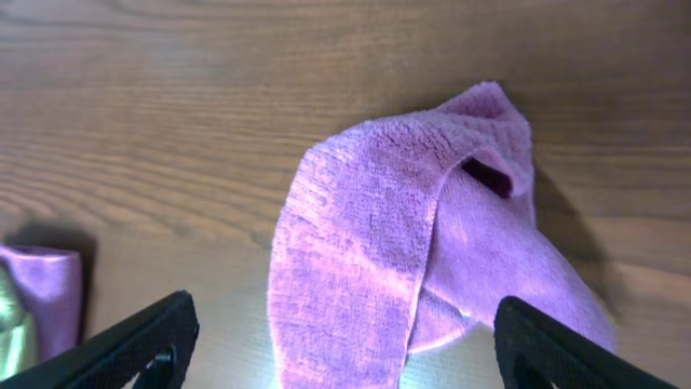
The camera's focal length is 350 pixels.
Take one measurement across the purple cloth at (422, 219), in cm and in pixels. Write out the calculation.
True size ≈ 13.6 cm
Endpoints: (404, 115), (444, 342)
Apparent size = √((444 - 404)² + (342 - 115)²) = 230 px
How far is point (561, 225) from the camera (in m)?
0.207
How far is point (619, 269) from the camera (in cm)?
19.5
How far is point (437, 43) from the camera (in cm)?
24.5
